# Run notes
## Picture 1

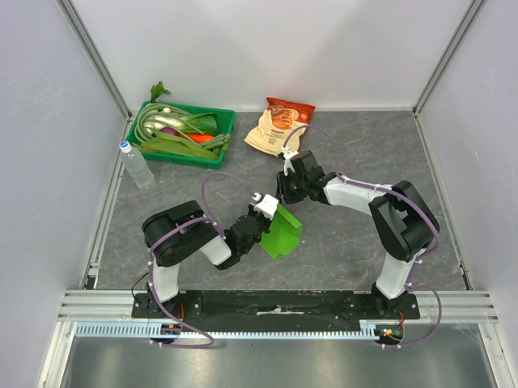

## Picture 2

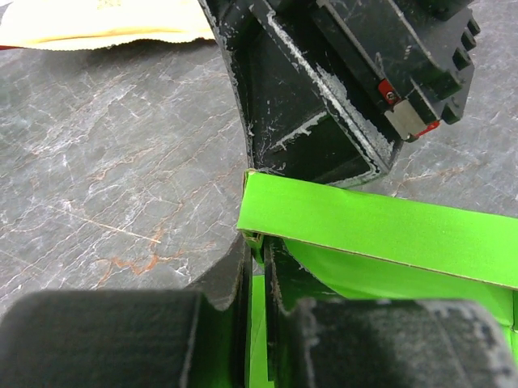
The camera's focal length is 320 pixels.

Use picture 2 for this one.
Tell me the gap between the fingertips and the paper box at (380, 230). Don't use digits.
seven centimetres
